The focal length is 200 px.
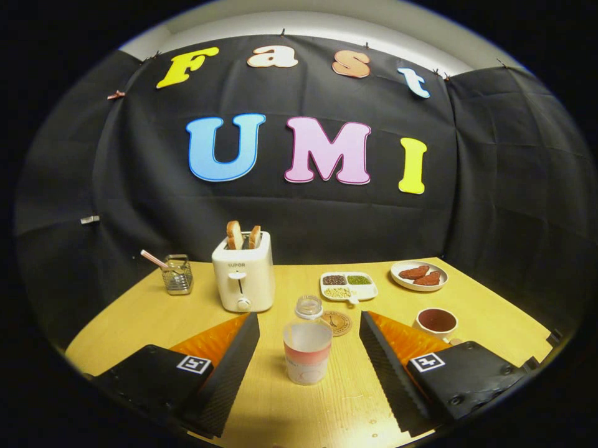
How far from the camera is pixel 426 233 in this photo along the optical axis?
88.1 centimetres

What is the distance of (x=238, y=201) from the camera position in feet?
2.348

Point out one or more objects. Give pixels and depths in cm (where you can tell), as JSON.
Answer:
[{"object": "brown mug", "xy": [436, 323], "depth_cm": 26.3}, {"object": "toaster", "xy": [243, 279], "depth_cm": 38.5}, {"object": "round coaster", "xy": [337, 323], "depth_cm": 37.2}, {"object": "cup", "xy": [306, 351], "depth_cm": 17.7}, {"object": "worktop", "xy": [145, 317]}, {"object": "bottle", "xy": [309, 307], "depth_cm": 19.0}]

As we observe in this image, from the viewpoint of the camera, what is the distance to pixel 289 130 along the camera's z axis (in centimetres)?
69.6

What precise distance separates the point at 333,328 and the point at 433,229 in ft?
2.798

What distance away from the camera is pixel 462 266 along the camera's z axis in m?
0.845

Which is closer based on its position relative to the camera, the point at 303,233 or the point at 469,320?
the point at 469,320

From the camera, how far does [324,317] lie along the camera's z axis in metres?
0.393

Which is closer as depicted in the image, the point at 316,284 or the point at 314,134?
the point at 316,284

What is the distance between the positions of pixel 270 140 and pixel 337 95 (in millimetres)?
388

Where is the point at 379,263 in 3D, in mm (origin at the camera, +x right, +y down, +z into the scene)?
(294, 165, 693)

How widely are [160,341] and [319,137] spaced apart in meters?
0.853

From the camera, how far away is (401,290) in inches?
19.82

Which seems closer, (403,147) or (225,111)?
(225,111)

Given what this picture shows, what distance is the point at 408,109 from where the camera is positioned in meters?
0.752

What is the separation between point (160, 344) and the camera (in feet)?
0.810

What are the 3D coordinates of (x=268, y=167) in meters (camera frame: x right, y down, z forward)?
(-0.111, -0.237, 0.709)

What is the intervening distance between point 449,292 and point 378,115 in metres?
0.846
